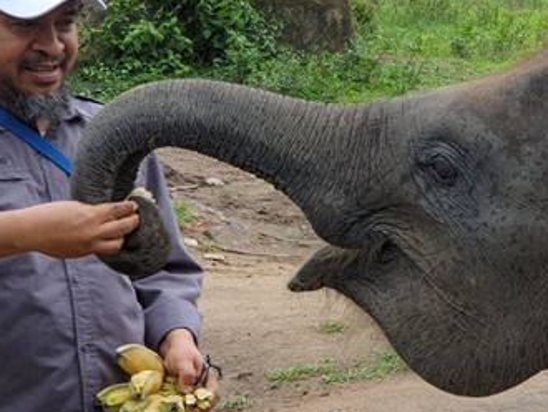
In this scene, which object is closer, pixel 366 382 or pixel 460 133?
pixel 460 133

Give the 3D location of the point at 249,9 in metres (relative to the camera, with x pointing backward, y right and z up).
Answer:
(-12.55, -0.21, 1.68)

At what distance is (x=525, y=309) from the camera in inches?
118

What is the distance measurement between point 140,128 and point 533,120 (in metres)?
0.79

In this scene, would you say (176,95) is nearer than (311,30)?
Yes

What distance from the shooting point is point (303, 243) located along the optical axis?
889 centimetres

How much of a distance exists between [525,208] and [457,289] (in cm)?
22

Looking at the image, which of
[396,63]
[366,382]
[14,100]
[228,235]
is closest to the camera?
[14,100]

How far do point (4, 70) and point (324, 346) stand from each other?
3910 millimetres

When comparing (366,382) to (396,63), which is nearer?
(366,382)

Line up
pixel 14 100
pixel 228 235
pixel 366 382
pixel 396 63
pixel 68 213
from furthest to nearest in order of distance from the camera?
pixel 396 63, pixel 228 235, pixel 366 382, pixel 14 100, pixel 68 213

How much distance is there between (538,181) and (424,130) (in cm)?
28

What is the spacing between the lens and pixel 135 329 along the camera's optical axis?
3287 millimetres

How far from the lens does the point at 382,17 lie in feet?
54.9

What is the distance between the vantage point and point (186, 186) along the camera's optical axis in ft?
31.4

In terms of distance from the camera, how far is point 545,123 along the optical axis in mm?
2951

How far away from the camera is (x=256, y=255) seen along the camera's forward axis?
8.55 meters

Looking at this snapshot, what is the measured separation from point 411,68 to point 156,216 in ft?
33.2

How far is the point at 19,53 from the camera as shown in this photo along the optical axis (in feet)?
10.3

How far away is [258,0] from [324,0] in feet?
1.94

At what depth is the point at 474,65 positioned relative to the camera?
13.1 metres

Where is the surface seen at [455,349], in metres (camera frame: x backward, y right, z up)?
(-3.03, 0.37, -0.29)

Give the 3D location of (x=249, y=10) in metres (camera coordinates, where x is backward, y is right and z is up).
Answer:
(-12.55, -0.21, 1.66)
